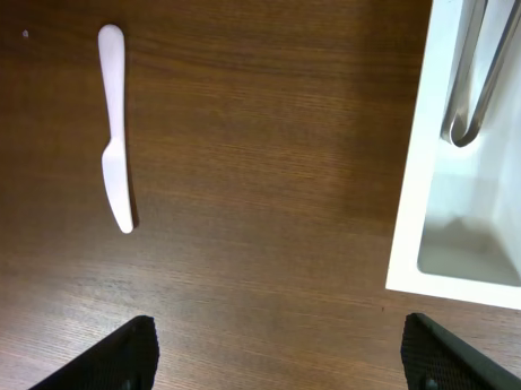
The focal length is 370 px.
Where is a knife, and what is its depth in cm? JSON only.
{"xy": [112, 44], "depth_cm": 30.5}
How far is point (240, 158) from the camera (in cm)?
30.6
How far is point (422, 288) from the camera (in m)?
0.248
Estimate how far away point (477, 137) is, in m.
0.276
